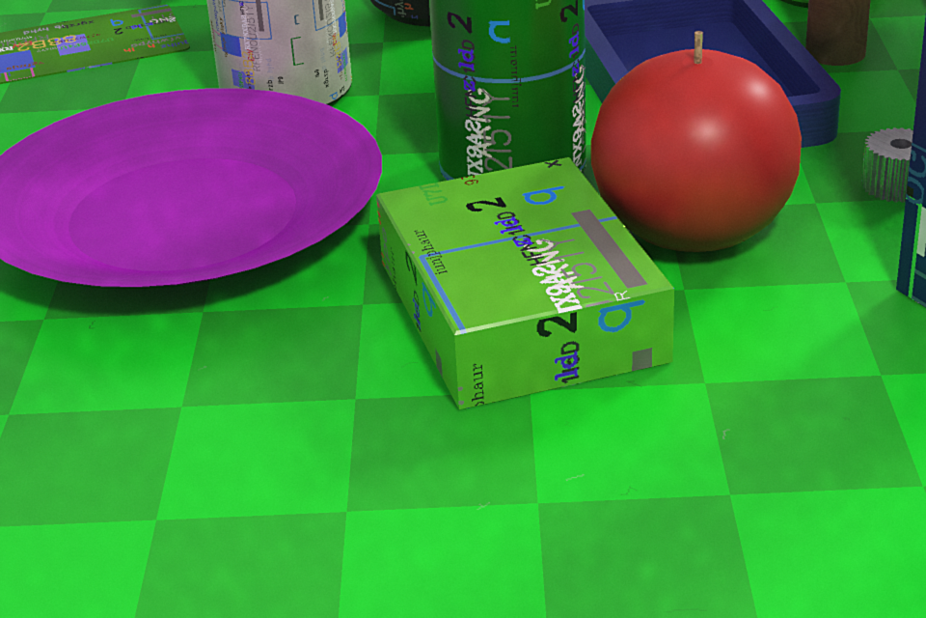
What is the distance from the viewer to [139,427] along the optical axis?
0.489 metres

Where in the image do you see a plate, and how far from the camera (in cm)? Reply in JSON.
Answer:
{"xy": [181, 186], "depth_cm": 60.4}

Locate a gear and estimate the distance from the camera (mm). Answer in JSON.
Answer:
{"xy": [887, 163], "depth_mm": 572}

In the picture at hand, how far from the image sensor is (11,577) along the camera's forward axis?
43.6cm

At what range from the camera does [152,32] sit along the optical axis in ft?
2.402

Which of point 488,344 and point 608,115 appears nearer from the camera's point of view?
point 488,344

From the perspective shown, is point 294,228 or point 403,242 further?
point 294,228

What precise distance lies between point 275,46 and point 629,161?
0.172m

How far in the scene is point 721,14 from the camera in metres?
0.704

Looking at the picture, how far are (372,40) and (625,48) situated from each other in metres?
0.109

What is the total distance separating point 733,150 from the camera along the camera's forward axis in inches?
20.32

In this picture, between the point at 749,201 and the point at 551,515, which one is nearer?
the point at 551,515

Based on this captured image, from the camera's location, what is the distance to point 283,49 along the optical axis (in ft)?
2.080

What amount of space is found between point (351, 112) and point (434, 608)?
286 mm

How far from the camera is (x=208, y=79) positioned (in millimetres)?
690

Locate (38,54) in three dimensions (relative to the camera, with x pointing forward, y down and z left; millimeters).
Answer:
(718, -109, 183)

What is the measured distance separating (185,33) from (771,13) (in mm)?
253

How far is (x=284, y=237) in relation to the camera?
0.559m

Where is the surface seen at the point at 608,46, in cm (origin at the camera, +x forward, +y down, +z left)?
(65.5, -10.3, -5.7)
